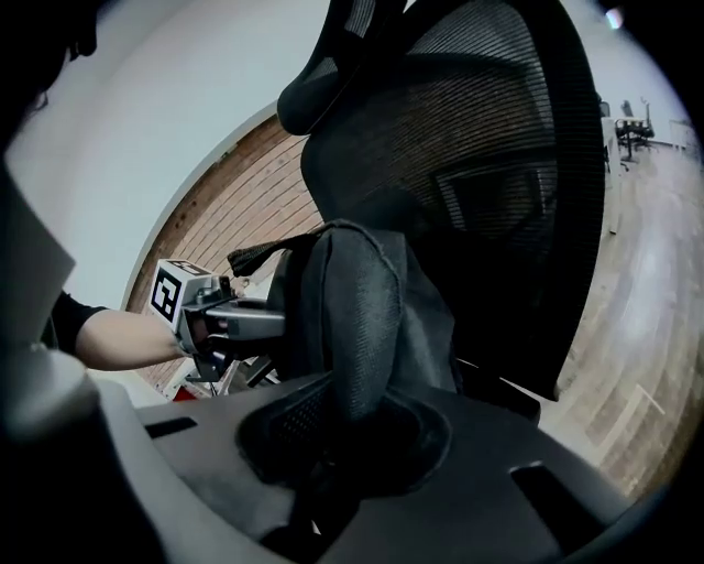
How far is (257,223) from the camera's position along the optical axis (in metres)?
0.791

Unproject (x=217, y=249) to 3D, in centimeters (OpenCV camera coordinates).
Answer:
(-78.4, -20.6, 79.8)

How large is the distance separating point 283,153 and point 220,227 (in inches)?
20.54

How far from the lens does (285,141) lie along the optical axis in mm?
654

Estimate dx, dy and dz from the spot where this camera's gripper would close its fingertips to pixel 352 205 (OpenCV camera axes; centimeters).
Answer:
(0.7, -20.3, 18.9)

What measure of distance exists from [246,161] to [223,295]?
2.838ft

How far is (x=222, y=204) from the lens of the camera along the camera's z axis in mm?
714

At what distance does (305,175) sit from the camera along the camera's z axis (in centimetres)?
37.5

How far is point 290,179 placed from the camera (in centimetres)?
73.6

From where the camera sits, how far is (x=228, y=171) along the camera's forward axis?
65.2 centimetres

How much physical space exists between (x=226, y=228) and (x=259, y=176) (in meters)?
0.335

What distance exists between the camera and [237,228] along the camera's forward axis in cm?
77.9

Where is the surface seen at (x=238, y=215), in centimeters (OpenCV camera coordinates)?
(-61.7, -37.5, 75.5)

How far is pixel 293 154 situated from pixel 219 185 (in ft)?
1.414

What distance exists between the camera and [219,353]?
18.3cm

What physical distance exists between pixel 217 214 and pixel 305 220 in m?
0.507

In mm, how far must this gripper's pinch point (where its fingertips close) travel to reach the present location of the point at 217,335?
175

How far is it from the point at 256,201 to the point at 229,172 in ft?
0.755

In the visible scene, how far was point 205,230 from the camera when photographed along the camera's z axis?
0.743m

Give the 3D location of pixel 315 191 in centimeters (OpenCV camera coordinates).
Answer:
(-9.3, -23.1, 37.3)

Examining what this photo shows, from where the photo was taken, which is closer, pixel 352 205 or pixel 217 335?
pixel 217 335
